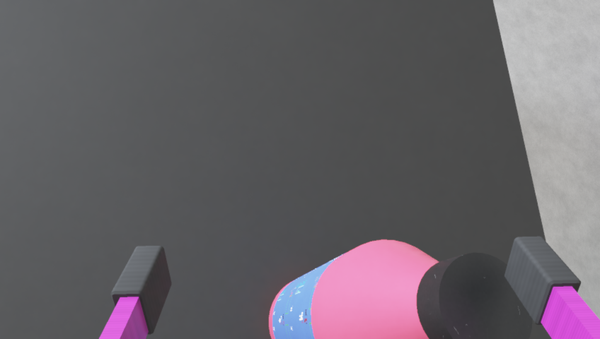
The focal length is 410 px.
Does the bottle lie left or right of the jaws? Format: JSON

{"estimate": "right"}

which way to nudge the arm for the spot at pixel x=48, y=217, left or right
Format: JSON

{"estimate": "left"}

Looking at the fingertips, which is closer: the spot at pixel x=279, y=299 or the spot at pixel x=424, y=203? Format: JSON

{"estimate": "spot at pixel x=279, y=299"}

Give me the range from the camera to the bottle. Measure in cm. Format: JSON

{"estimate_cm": 13.8}

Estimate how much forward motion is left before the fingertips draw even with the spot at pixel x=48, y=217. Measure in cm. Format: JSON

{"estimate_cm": 14.6}

